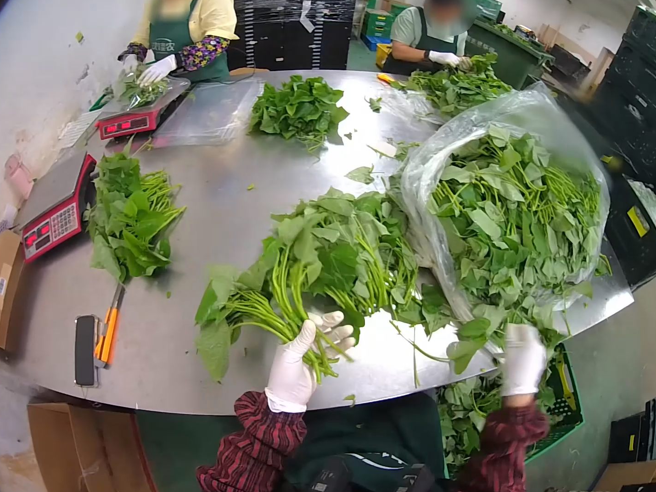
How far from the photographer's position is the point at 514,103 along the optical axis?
19.52 inches

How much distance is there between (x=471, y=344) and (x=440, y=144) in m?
0.437

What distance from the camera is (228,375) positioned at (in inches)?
17.98

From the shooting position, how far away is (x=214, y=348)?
1.136 feet

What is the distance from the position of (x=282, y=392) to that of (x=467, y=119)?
644 mm

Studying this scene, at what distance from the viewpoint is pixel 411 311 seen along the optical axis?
0.533 metres

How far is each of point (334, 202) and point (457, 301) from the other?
31.9cm

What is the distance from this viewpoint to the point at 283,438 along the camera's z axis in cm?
29.7

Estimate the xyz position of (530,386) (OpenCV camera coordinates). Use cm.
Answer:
(27.1, 19.1, 27.5)

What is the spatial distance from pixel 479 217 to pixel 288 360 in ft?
1.356

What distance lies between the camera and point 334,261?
1.575 feet

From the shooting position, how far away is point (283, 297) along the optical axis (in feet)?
1.180

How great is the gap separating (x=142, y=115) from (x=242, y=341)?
35.26 inches

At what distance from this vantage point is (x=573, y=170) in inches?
19.83

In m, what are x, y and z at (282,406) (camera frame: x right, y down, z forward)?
(-0.061, 0.199, 0.309)

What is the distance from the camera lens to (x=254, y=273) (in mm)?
391

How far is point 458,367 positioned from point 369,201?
0.379m

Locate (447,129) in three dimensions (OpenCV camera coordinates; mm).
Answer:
(261, -263, 550)
